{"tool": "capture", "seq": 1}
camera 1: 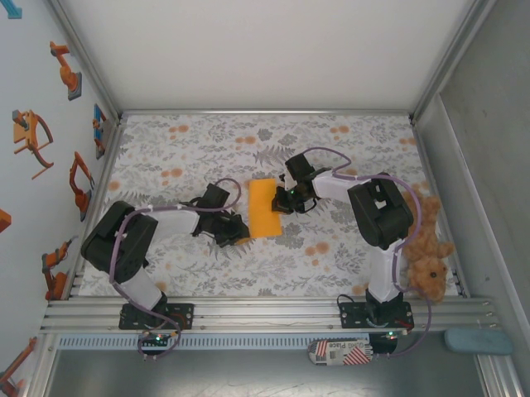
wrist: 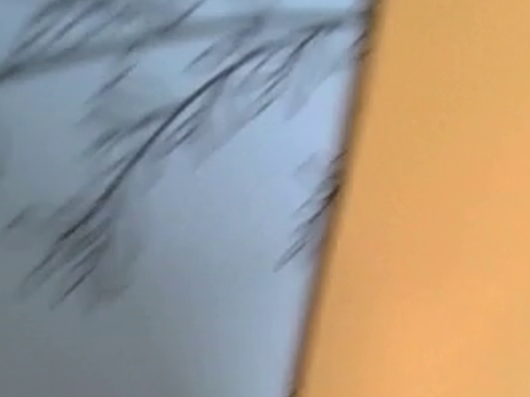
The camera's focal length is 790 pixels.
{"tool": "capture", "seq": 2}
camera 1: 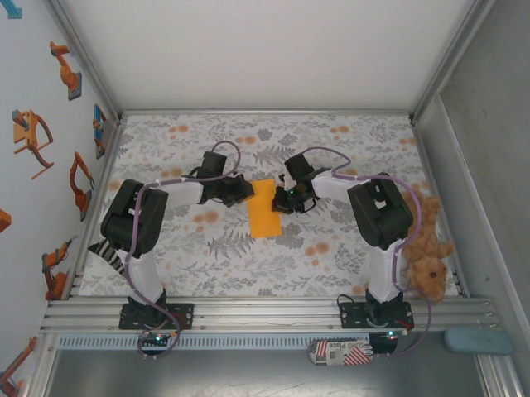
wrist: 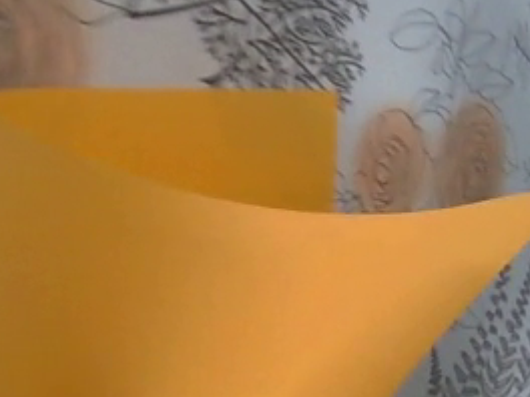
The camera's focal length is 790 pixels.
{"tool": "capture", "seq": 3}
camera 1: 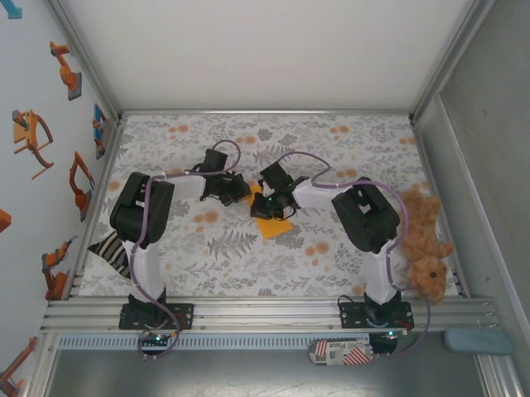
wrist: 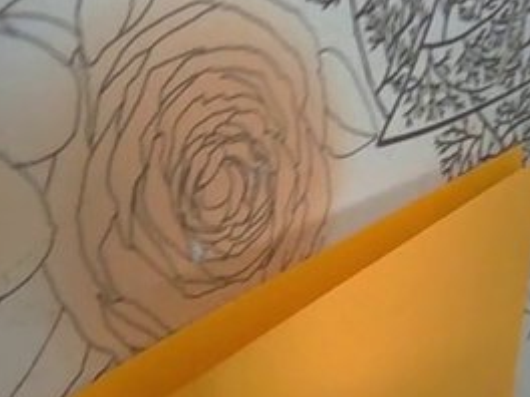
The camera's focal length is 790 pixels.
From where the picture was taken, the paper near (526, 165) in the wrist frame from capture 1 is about 3.9 inches away.
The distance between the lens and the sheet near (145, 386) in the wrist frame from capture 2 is 4.5 inches.
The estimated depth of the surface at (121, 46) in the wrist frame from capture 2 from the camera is 4.6 inches.
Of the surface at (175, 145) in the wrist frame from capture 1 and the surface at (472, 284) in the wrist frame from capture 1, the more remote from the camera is the surface at (472, 284) in the wrist frame from capture 1.
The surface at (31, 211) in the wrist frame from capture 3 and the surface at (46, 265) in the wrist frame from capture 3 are 0.2 inches apart.
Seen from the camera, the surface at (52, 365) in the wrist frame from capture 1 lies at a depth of 2.4 inches.
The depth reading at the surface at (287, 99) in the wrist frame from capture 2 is 5.8 inches.
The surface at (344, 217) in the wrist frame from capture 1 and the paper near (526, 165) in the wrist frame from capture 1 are 1.3 inches apart.
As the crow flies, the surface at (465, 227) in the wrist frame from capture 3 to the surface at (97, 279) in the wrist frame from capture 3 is 2.6 inches.
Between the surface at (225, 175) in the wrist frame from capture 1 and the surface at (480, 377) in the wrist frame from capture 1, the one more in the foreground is the surface at (225, 175) in the wrist frame from capture 1.
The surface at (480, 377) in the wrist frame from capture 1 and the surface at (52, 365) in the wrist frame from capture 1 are 2.9 inches apart.
